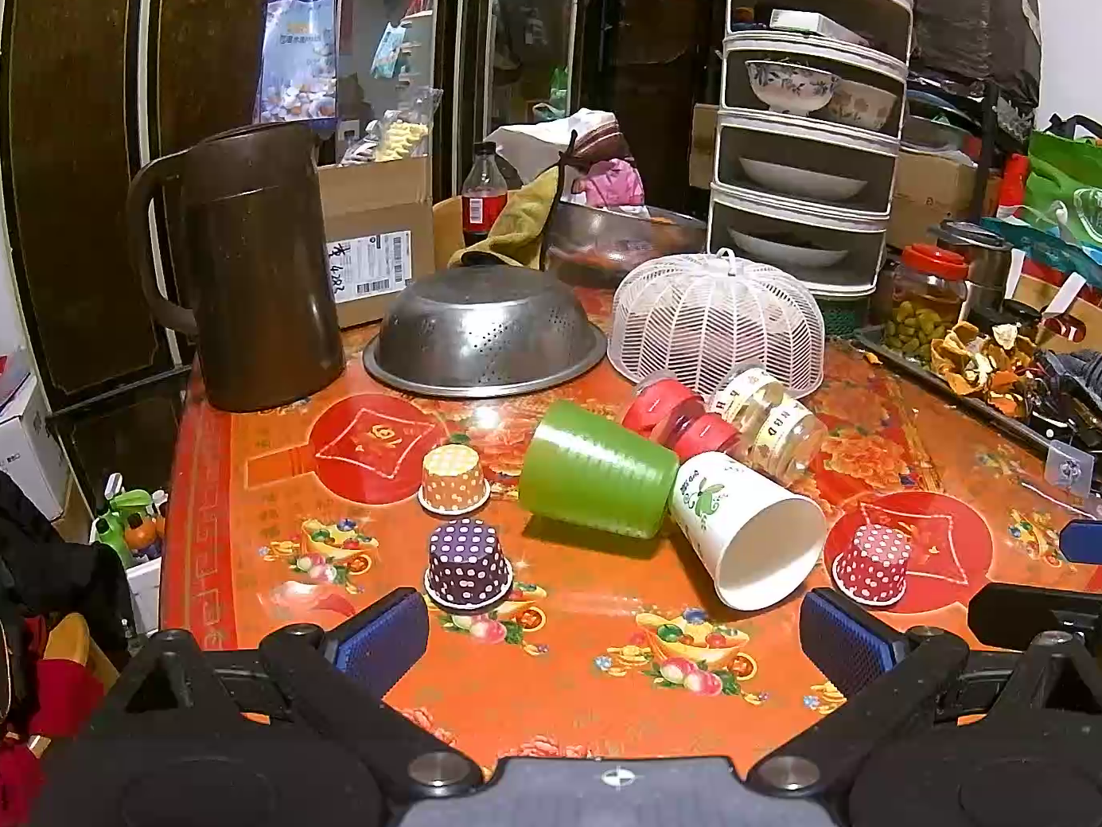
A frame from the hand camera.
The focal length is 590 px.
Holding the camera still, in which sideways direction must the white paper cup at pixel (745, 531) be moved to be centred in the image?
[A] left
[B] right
[A] left
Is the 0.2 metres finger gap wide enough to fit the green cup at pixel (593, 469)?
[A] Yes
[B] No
[A] Yes
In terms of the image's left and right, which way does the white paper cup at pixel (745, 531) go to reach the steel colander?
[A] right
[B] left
[B] left
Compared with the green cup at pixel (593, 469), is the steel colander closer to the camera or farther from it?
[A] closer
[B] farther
[B] farther
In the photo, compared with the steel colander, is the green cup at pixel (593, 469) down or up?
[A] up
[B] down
[B] down
